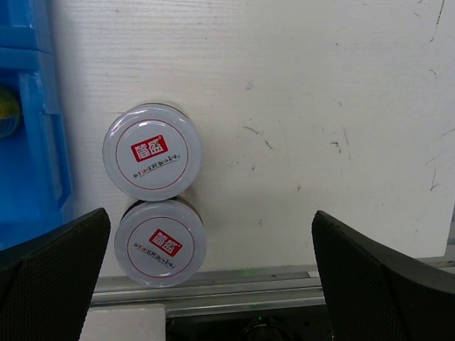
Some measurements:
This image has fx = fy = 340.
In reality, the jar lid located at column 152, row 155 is 6.1 cm wide.
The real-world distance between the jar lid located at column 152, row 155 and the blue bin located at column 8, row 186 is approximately 16.3 cm.
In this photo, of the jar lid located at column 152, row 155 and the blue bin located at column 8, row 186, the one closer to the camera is the jar lid.
